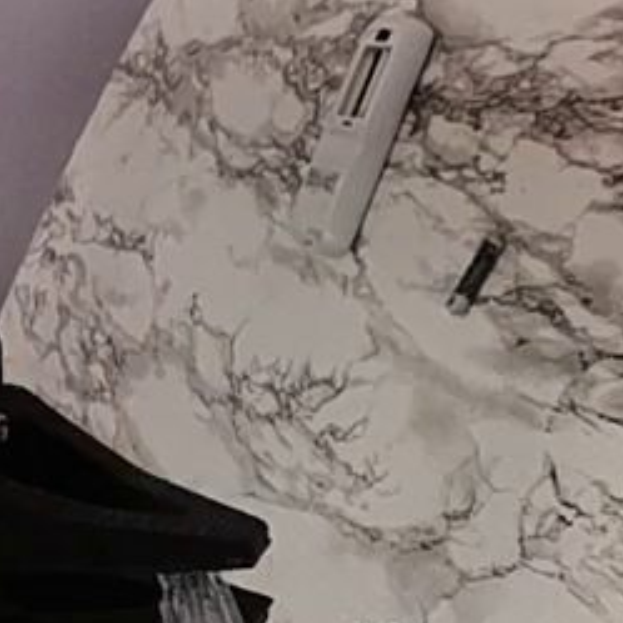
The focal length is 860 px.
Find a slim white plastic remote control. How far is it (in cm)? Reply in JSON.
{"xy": [364, 126], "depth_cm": 46.7}
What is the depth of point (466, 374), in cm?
40.8
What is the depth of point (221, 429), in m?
0.49
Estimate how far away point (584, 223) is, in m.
0.39
